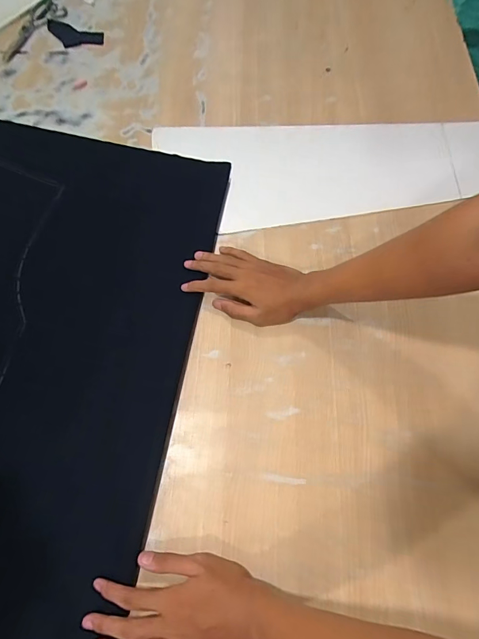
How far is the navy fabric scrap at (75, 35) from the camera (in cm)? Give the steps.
Opposite edges: (47, 28), (103, 44)
True span ~ 13.3 cm
Span in the image = sqrt((103 - 47)**2 + (44 - 28)**2) = 58 px
Focal length ~ 370 px
Depth = focal length * true span / span in the image = 370 * 13.3 / 58 = 84.8 cm
